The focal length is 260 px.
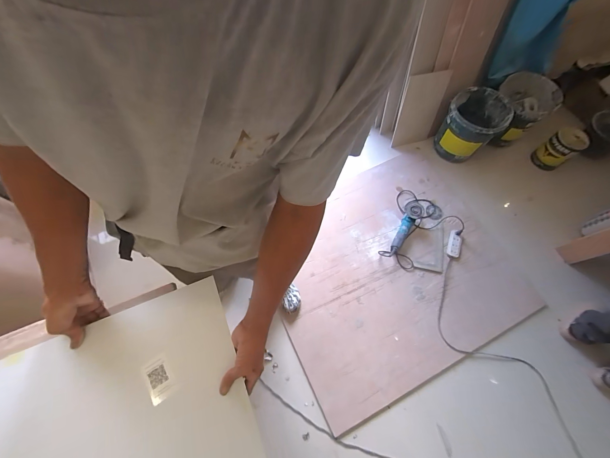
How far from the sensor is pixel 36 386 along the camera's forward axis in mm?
483

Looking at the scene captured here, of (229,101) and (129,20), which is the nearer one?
(129,20)

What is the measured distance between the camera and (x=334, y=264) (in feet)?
4.58

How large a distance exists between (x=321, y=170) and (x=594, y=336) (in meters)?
1.52

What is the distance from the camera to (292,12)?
0.17m

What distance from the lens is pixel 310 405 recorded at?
1.15 meters

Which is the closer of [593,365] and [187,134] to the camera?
[187,134]

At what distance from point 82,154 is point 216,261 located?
0.995 ft

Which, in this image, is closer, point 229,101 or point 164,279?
point 229,101

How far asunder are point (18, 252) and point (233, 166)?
50.76 inches

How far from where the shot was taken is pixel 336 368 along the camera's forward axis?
1.21 metres

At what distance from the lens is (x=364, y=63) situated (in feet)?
0.66

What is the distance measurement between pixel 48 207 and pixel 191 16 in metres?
0.39

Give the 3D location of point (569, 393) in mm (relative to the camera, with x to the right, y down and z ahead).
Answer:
(1164, 723, 1154)

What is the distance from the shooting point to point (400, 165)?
5.317 feet

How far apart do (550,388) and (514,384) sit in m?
0.15

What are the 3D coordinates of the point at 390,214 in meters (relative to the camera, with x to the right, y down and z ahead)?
(0.483, -0.080, 1.478)

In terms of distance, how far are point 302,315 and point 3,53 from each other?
124.9 centimetres

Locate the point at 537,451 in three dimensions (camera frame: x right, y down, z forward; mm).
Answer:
(971, 931, 1097)

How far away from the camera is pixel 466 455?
1.10 m

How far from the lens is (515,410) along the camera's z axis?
115.3cm

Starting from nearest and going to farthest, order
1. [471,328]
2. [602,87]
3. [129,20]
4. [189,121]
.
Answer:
[129,20]
[189,121]
[471,328]
[602,87]

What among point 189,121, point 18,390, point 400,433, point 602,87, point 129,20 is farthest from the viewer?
point 602,87
